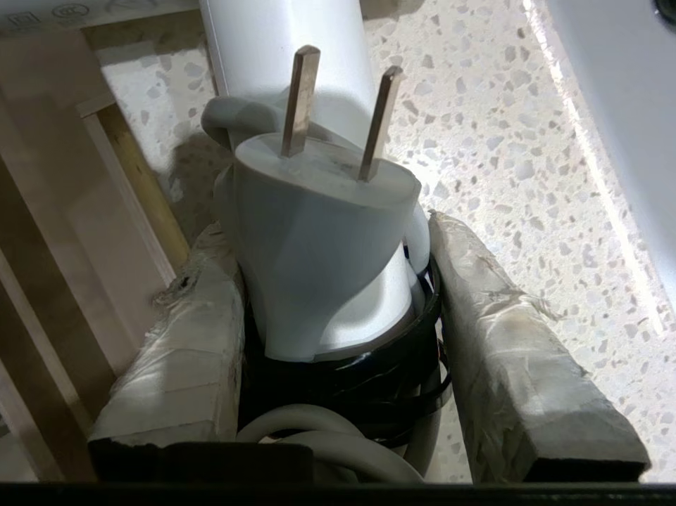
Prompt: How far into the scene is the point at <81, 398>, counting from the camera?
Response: That's 58.8 cm.

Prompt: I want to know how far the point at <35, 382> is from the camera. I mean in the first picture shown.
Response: I'd say 53.2 cm.

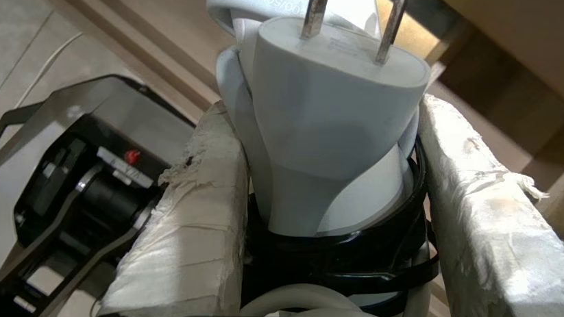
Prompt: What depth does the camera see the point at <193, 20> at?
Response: About 78.0 cm.

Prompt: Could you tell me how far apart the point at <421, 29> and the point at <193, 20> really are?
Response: About 40.1 cm apart.

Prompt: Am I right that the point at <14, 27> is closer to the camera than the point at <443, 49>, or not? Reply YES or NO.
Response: NO

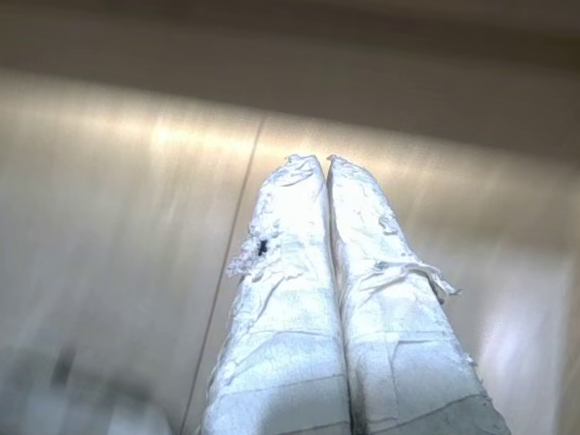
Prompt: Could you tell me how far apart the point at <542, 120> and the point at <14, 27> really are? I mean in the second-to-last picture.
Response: The distance is about 112.6 cm.

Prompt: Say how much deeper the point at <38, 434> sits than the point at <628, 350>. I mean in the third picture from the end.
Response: The point at <38, 434> is farther by 33.8 cm.

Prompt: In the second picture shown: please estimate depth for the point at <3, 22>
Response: Around 103.2 cm.

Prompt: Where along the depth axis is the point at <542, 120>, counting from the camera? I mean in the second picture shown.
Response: Approximately 73.8 cm.

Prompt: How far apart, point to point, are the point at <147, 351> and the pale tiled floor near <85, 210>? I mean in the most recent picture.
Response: approx 29.1 cm

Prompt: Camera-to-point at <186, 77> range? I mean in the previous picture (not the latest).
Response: Roughly 75.7 cm.

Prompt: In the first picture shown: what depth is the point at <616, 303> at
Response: Around 16.9 cm.

